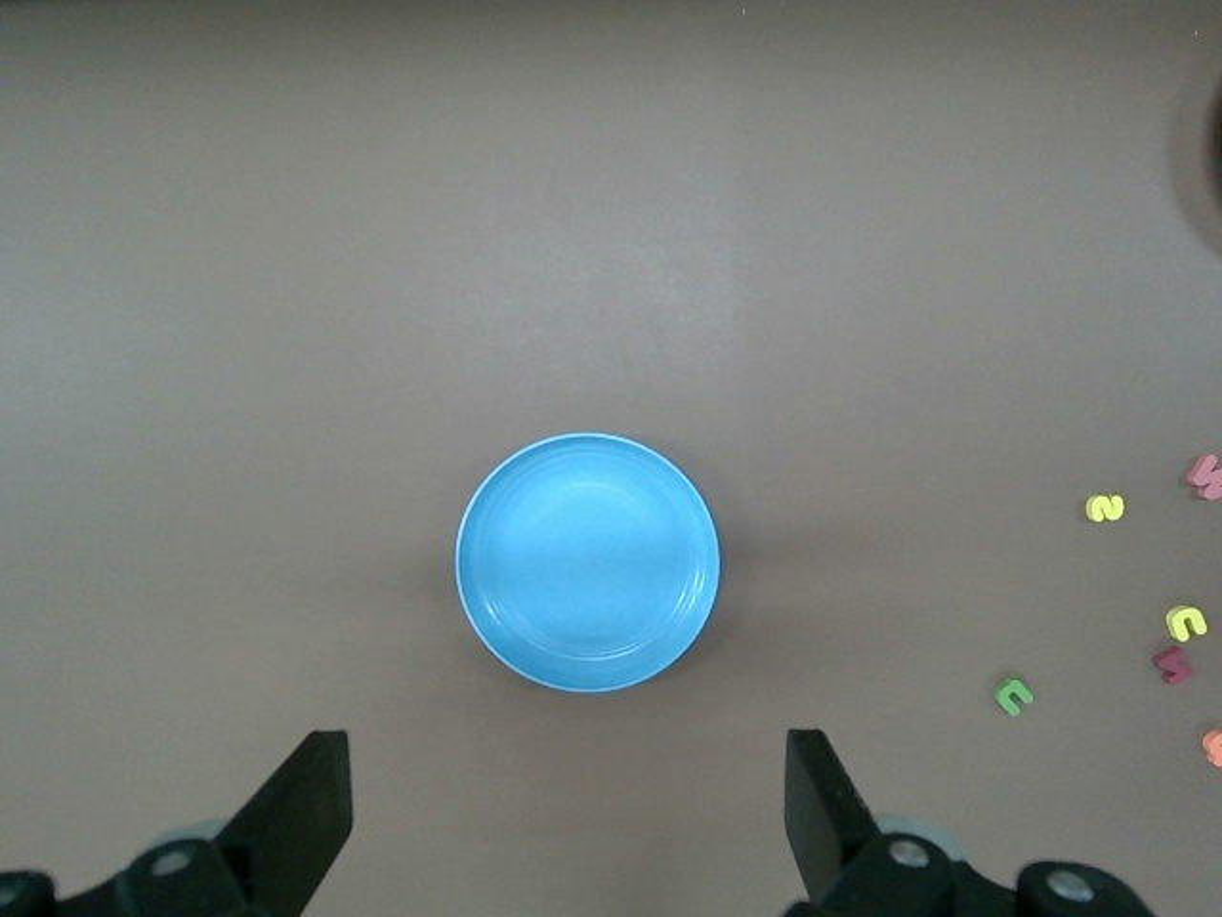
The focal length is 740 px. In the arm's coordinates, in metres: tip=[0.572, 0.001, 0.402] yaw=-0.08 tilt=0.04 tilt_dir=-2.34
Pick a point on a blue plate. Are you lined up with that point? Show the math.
Blue plate: pixel (587, 562)
Going straight down, the gripper lands at: (618, 484)
Offset right in the picture ≈ -0.025 m
Offset up in the picture ≈ -0.060 m
Picture right, in the arm's axes = (cos(yaw), sin(yaw)) = (cos(-0.08), sin(-0.08)) = (0.997, -0.080)
Picture up, in the arm's axes = (-sin(yaw), cos(yaw)) = (0.080, 0.997)
Move = offset right × picture right + offset up × picture up = -0.025 × (0.997, -0.080) + (-0.060) × (0.080, 0.997) = (-0.030, -0.058) m
New position = tip + move = (0.572, 0.001) + (-0.030, -0.058) = (0.542, -0.057) m
Distance to move = √((-0.030)² + (-0.058)²) = 0.065 m
Lined up (within 0.02 m)? 0.065 ≥ 0.02, so no
